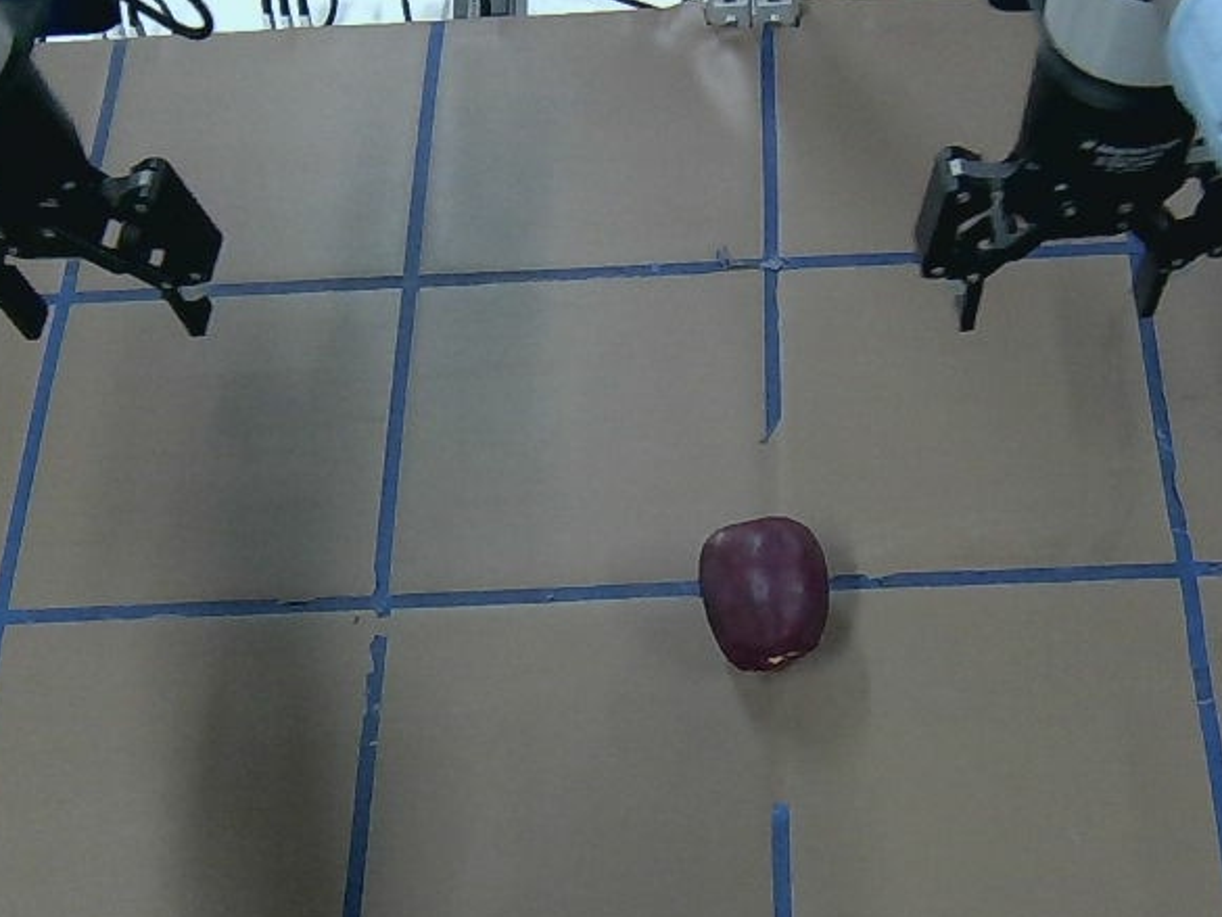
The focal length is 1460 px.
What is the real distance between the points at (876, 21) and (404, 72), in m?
0.35
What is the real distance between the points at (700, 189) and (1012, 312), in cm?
23.4
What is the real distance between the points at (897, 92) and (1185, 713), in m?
0.49
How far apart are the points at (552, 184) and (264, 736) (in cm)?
43.4
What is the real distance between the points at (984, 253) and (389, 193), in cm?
51.9
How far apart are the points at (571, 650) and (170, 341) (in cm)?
36.8
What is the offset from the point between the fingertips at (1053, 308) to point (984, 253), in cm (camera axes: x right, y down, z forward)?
-4.5, -1.3, -5.8
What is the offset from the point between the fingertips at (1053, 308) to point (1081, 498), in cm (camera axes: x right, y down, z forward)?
5.0, 8.5, 15.6
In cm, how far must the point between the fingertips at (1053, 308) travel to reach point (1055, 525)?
18.5
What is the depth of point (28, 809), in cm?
85.7
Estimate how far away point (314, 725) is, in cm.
86.7
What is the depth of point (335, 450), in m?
0.94
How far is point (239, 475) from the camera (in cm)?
94.0
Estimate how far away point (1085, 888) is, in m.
0.80
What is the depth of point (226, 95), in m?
1.08
